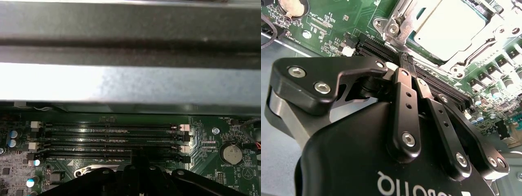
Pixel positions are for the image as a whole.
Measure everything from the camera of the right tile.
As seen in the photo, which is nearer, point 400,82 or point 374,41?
point 400,82

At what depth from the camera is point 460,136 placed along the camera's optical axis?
0.109 m

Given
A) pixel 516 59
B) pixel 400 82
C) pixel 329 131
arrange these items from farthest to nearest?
pixel 516 59 > pixel 400 82 > pixel 329 131

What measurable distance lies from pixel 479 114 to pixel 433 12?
0.473 ft

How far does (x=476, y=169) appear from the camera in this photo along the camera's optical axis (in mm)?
90

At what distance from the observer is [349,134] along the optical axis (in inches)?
2.65

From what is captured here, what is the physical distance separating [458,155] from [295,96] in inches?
3.11

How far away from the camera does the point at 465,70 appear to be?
0.162 metres

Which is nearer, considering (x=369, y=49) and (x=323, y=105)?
(x=323, y=105)

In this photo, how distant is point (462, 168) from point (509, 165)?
155 millimetres

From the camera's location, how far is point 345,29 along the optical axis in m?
0.144

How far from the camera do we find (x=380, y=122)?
8.1cm

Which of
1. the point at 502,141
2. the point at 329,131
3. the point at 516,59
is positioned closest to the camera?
the point at 329,131

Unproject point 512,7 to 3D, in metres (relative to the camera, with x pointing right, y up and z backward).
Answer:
(0.088, 0.065, -0.115)

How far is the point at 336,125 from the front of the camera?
0.068 m

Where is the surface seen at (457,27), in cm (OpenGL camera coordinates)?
(5.2, 5.4, -12.3)

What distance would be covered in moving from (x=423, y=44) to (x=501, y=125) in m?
0.160

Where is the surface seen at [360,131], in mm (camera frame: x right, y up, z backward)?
(-13, -15, -71)

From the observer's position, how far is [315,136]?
6.1cm

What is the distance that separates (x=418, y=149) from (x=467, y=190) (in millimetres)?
30

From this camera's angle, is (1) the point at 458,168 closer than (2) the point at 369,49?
Yes

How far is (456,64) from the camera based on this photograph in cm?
15.1

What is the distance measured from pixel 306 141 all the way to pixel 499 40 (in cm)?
15.3
